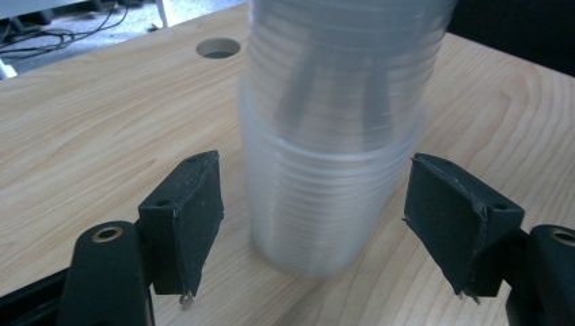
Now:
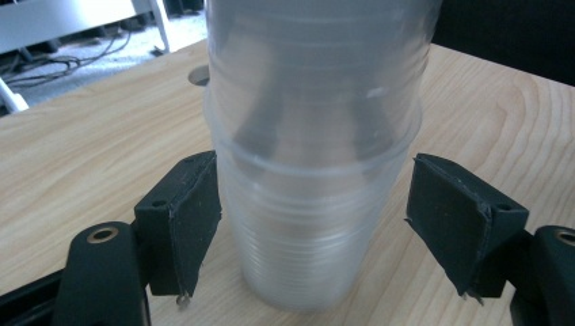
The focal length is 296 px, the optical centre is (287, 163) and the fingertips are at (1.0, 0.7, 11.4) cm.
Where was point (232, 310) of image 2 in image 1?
[244, 269]
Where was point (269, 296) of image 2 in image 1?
[277, 261]
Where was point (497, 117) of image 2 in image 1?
[500, 102]
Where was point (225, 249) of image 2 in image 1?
[237, 213]
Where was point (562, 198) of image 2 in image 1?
[559, 180]
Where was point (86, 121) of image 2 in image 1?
[92, 86]
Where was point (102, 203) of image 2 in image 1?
[112, 165]
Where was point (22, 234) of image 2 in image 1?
[33, 191]
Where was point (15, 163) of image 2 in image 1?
[21, 124]
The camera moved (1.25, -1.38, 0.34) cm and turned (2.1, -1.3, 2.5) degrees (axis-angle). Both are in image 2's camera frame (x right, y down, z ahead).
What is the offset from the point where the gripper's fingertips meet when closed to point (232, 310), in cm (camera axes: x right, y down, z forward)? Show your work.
Match in image 1: (244, 269)
Lens distortion: small
With the camera's turn undone = (244, 269) rotated by (-2.1, 1.3, -2.5) degrees = (255, 283)
Shift in y = 283 - 310 = -27 px
Pixels from centre = 283 - 163 = 120 px
Depth = (focal length × move down - pixels from centre × move ahead) / shift = (296 × (-1.38) - 120 × 0.34) / (-27) = (-408.48 - 40.8) / (-27) = -449.28 / (-27) = 16.6 cm
Right of the camera = (x - centre x) × depth / focal length = (232 - 287) × 16.6 / 296 = -3.1 cm
Down from the camera = (y - centre y) × depth / focal length = (310 - 163) × 16.6 / 296 = 8.2 cm
Offset = (right, down, depth) - fingertips = (-3.1, 8.2, 16.6) - (1.0, 0.7, 11.4) = (-4.1, 7.5, 5.2) cm
Would the fingertips close on that exact spot? no
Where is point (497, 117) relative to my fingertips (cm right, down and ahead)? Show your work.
Match in image 1: (500, 102)
Lens distortion: small
With the camera's turn undone = (500, 102) rotated by (-2.1, 1.3, -2.5) degrees = (506, 103)
Shift in y = 103 - 117 = -14 px
Pixels from centre = 103 - 163 = -60 px
Depth = (focal length × move down - pixels from centre × move ahead) / shift = (296 × (-1.38) - (-60) × 0.34) / (-14) = (-408.48 - (-20.4)) / (-14) = -388.08 / (-14) = 27.7 cm
Right of the camera ≈ 19.9 cm
Down from the camera ≈ -4.4 cm
Offset = (right, down, depth) - fingertips = (19.9, -4.4, 27.7) - (1.0, 0.7, 11.4) = (18.9, -5.1, 16.3) cm
Would the fingertips close on that exact spot? no
